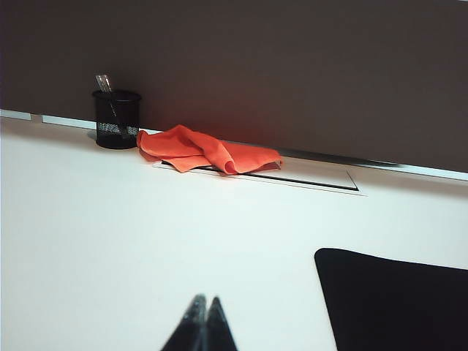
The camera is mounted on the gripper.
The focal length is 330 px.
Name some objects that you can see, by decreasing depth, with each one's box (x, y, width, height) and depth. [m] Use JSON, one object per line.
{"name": "orange cloth", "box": [137, 125, 144, 49], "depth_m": 0.675}
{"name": "pen", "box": [95, 75, 34, 64], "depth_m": 0.666}
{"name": "black mesh pen holder", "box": [92, 90, 49, 59], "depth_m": 0.642}
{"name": "black mouse pad", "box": [314, 249, 154, 102], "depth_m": 0.352}

